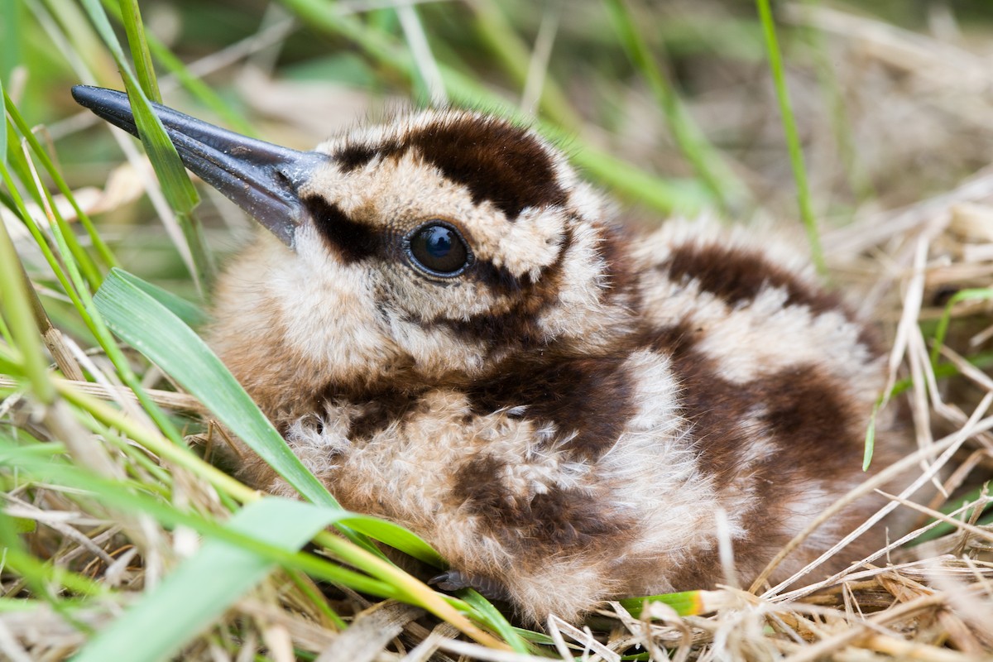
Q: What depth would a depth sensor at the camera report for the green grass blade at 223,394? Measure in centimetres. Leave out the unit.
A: 12.4
